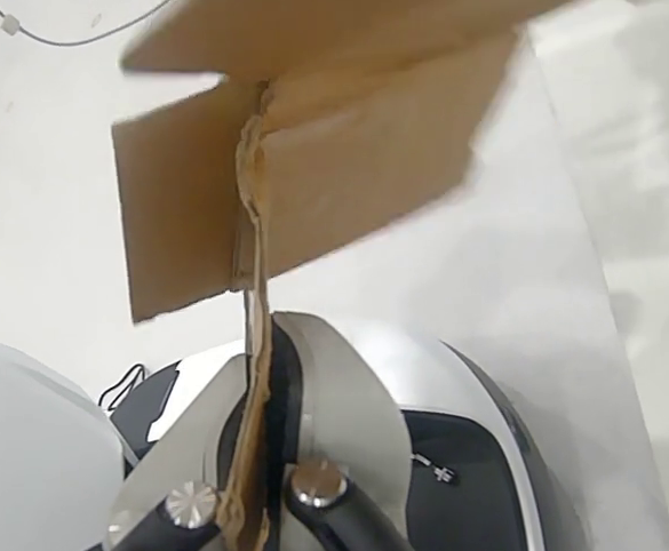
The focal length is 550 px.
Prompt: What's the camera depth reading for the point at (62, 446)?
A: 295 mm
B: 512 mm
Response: A

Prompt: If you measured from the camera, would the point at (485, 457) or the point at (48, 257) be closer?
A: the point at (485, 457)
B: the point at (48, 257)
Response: A

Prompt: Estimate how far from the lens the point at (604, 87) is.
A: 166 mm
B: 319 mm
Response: B

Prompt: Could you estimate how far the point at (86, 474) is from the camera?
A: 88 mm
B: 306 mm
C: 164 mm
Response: B

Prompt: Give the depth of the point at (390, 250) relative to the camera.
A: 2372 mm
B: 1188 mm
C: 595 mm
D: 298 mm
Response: B

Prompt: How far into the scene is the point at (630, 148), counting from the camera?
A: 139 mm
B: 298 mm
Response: B

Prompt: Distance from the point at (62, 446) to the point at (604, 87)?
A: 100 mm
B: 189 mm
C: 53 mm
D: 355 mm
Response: D

